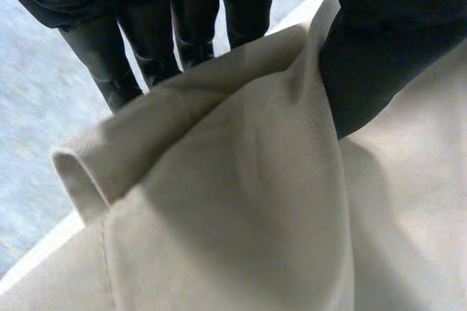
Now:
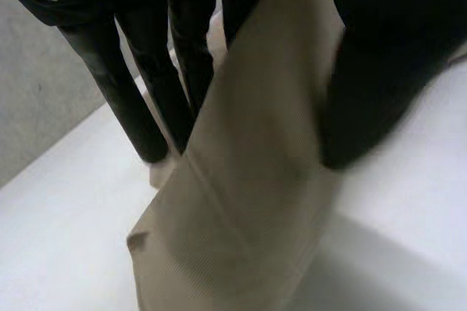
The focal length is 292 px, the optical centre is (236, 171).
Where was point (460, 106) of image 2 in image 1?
out of view
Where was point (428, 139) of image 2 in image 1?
out of view
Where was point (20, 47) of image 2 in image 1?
[69, 95]
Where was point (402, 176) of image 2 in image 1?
out of view
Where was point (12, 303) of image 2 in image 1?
out of view
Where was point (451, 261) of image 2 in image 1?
out of view
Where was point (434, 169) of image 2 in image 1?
out of view
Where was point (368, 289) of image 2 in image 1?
out of view
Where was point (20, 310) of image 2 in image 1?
out of view
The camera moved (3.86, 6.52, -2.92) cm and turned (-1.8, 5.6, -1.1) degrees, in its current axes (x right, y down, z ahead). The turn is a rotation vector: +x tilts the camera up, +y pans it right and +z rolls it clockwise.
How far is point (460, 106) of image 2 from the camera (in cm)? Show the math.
Match in image 1: out of view, so can't triangulate
Estimated depth ≈ 18.5 cm
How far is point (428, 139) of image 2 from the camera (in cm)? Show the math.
Match in image 1: out of view, so can't triangulate
Estimated depth ≈ 17.7 cm
